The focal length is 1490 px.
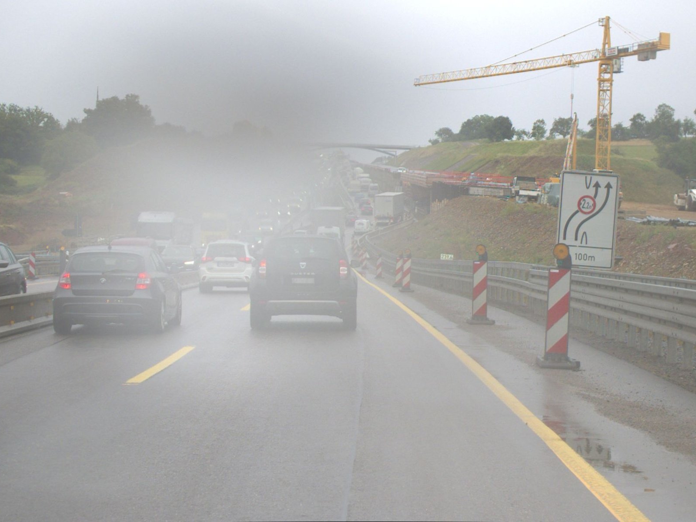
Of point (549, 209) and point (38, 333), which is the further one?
point (38, 333)

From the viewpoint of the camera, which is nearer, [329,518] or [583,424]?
[329,518]

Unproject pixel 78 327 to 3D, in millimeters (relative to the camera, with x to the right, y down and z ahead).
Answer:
(-4182, 1022, 23139)

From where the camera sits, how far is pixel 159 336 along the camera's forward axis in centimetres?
2283

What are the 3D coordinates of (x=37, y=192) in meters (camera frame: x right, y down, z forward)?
(-4.64, -1.01, 22.25)

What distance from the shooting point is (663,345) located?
21.4 metres

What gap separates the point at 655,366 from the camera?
17.8 meters

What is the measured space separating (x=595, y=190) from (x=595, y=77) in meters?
13.6

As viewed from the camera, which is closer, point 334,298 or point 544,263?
point 544,263

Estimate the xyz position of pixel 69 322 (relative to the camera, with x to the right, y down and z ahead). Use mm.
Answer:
(-4202, 916, 22496)

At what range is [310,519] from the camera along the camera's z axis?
8.03 meters

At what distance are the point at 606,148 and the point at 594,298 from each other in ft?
5.92

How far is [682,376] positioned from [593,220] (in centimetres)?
1391

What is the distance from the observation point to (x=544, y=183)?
18.1 meters

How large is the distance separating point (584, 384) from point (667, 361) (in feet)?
6.76

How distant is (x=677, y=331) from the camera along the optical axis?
58.7ft

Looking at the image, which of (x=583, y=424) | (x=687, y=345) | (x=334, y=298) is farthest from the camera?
(x=334, y=298)

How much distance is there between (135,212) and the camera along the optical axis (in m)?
22.6

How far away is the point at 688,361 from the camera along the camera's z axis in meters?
19.3

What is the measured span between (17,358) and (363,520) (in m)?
11.4

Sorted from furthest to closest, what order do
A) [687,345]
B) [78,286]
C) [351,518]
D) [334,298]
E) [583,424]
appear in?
1. [334,298]
2. [78,286]
3. [687,345]
4. [583,424]
5. [351,518]

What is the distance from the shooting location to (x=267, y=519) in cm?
810

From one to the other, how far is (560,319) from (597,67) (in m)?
3.03
